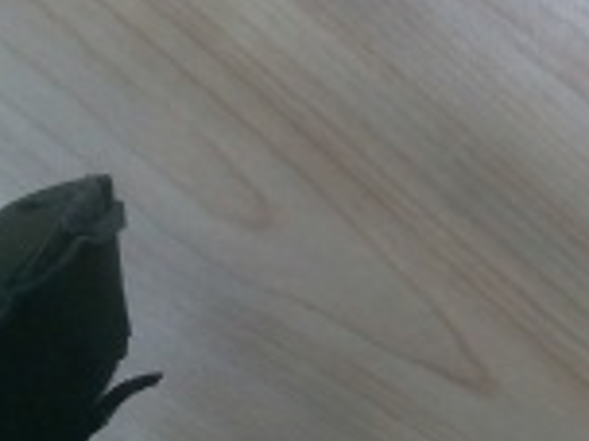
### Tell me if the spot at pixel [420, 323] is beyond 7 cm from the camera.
yes

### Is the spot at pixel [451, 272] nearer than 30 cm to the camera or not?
yes

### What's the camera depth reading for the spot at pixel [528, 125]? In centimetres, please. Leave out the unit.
13.3

